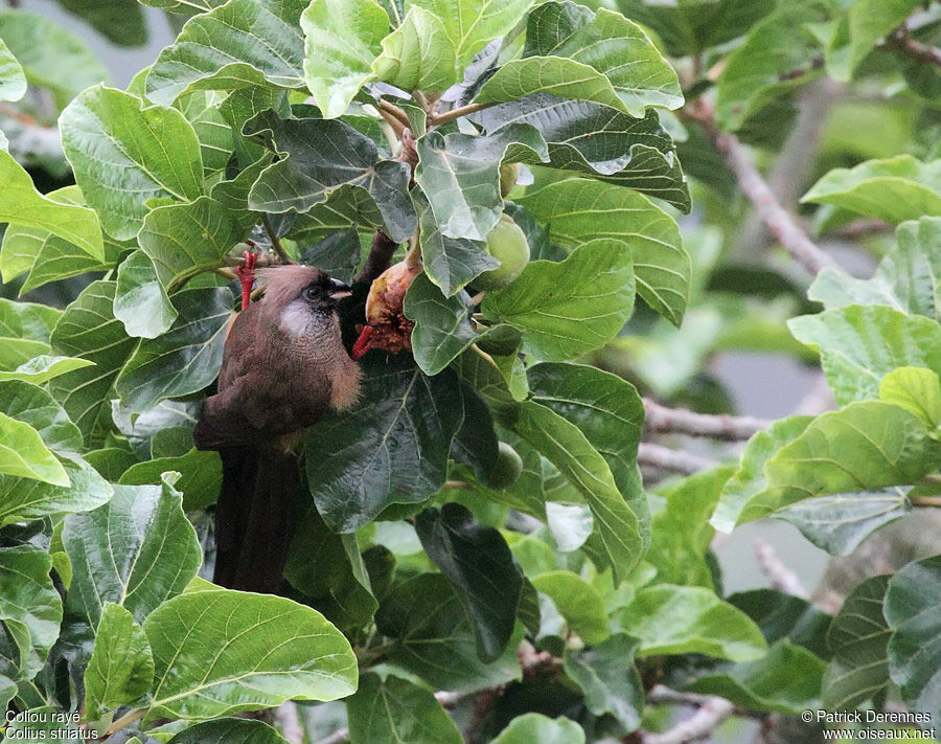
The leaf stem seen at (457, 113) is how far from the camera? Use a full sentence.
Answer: The distance from the camera to the leaf stem seen at (457, 113) is 0.906 metres.
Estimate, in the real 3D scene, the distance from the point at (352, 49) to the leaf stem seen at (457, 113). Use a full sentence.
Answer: The point at (352, 49) and the leaf stem seen at (457, 113) are 0.077 metres apart.
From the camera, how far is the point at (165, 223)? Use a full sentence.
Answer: The camera is separated from the point at (165, 223) by 0.891 metres.
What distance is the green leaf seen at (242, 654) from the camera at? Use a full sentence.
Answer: The green leaf seen at (242, 654) appears at a camera distance of 0.854 metres.
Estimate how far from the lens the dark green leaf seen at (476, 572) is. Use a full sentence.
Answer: Seen from the camera, the dark green leaf seen at (476, 572) lies at a depth of 1.018 metres.
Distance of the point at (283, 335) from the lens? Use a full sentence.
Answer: In this image, the depth of the point at (283, 335) is roughly 0.929 metres.
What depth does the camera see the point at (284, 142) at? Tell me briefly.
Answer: The point at (284, 142) sits 0.895 metres from the camera.
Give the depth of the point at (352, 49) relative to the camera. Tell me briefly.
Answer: The point at (352, 49) is at a depth of 0.857 metres.
